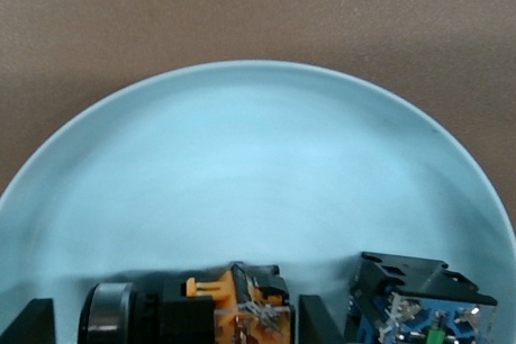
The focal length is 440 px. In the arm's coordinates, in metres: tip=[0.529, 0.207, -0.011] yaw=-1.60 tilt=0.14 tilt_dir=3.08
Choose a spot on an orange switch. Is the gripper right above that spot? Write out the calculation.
Orange switch: at (208, 341)
Spot straight below the gripper: (178, 307)
Offset right in the picture ≈ 0.011 m
Offset up in the picture ≈ 0.010 m, ignoring height (the point only appears below the landing spot because of the viewpoint)
Picture right, in the arm's axes = (cos(yaw), sin(yaw)) = (cos(-1.60), sin(-1.60)) = (-0.029, -1.000)
Picture up, in the arm's axes = (-sin(yaw), cos(yaw)) = (1.000, -0.029)
Move = offset right × picture right + offset up × picture up = 0.011 × (-0.029, -1.000) + 0.010 × (1.000, -0.029) = (0.010, -0.011) m
Goal = tip + move = (0.529, 0.207) + (0.010, -0.011) = (0.539, 0.196) m
Distance to move = √(0.010² + (-0.011)²) = 0.015 m
Lined up (within 0.02 m)? 0.015 < 0.02, so yes
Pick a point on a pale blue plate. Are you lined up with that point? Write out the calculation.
Pale blue plate: at (225, 161)
Spot straight below the gripper: (178, 307)
Offset right in the picture ≈ 0.017 m
Offset up in the picture ≈ 0.059 m
Picture right, in the arm's axes = (cos(yaw), sin(yaw)) = (cos(-1.60), sin(-1.60)) = (-0.029, -1.000)
Picture up, in the arm's axes = (-sin(yaw), cos(yaw)) = (1.000, -0.029)
Move = offset right × picture right + offset up × picture up = 0.017 × (-0.029, -1.000) + 0.059 × (1.000, -0.029) = (0.059, -0.019) m
Goal = tip + move = (0.529, 0.207) + (0.059, -0.019) = (0.588, 0.188) m
Distance to move = √(0.059² + (-0.019)²) = 0.062 m
Lined up (within 0.02 m)? 0.062 ≥ 0.02, so no
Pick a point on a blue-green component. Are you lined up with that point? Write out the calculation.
Blue-green component: at (427, 324)
Spot straight below the gripper: (178, 307)
Offset right in the picture ≈ 0.080 m
Offset up in the picture ≈ 0.012 m, ignoring height (the point only appears below the landing spot because of the viewpoint)
Picture right, in the arm's axes = (cos(yaw), sin(yaw)) = (cos(-1.60), sin(-1.60)) = (-0.029, -1.000)
Picture up, in the arm's axes = (-sin(yaw), cos(yaw)) = (1.000, -0.029)
Move = offset right × picture right + offset up × picture up = 0.080 × (-0.029, -1.000) + 0.012 × (1.000, -0.029) = (0.010, -0.080) m
Goal = tip + move = (0.529, 0.207) + (0.010, -0.080) = (0.539, 0.127) m
Distance to move = √(0.010² + (-0.080)²) = 0.081 m
Lined up (within 0.02 m)? 0.081 ≥ 0.02, so no
